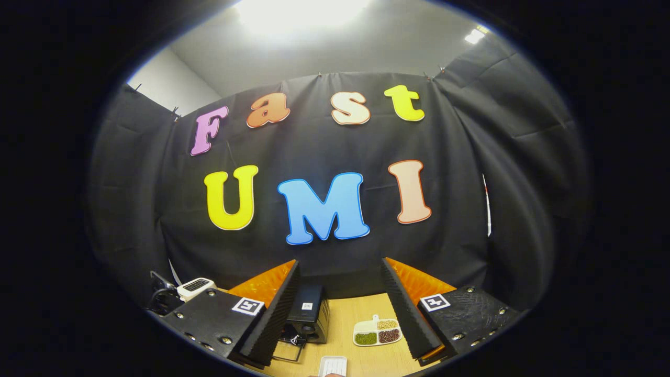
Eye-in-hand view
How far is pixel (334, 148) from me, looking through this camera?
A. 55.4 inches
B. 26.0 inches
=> B
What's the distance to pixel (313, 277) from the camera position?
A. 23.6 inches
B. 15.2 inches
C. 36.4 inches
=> A
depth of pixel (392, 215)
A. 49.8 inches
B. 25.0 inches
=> B
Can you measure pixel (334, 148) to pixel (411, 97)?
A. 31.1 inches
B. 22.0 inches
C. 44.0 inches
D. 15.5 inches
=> B
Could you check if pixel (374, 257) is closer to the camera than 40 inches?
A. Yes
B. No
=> A
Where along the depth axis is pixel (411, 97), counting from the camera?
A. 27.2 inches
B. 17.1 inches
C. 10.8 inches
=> A
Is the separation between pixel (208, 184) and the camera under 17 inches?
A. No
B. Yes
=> A
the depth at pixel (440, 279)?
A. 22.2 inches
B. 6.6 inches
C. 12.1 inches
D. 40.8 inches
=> A
